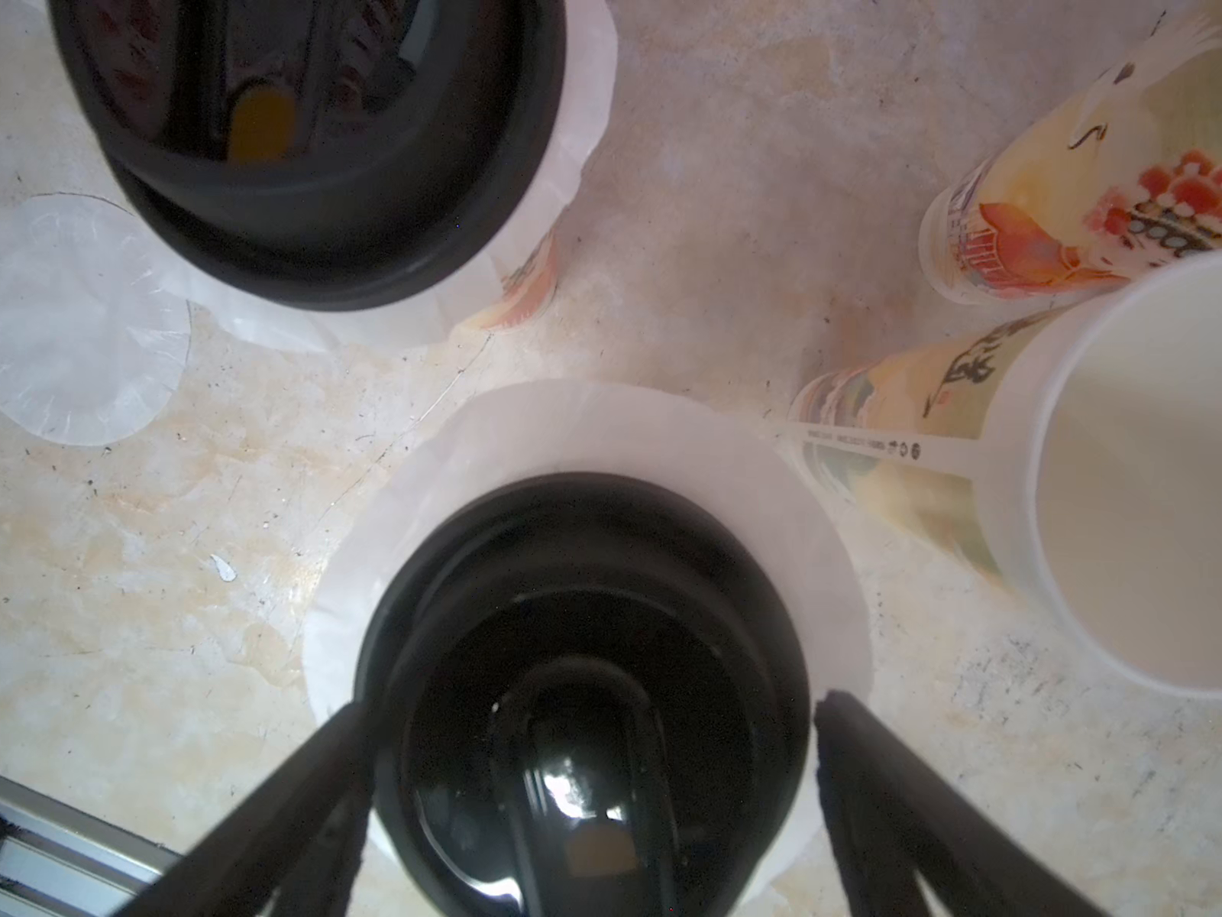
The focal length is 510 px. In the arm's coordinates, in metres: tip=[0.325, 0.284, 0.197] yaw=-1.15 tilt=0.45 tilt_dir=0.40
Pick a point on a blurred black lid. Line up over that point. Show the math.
Blurred black lid: pixel (583, 675)
Going straight down, the gripper lands at: (595, 743)
Offset right in the image ≈ -0.003 m
Offset up in the image ≈ 0.016 m
Image right, in the arm's axes = (cos(yaw), sin(yaw)) = (cos(-1.15), sin(-1.15)) = (0.408, -0.913)
Image up, in the arm's axes = (-sin(yaw), cos(yaw)) = (0.913, 0.408)
Move = offset right * image right + offset up * image up = -0.003 * (0.408, -0.913) + 0.016 * (0.913, 0.408) = (0.013, 0.009) m
Goal = tip + move = (0.325, 0.284) + (0.013, 0.009) = (0.338, 0.293) m
Distance to move = sqrt(0.013^2 + 0.009^2) = 0.016 m
Lined up to begin with (within 0.02 m)? 0.016 < 0.02, so yes
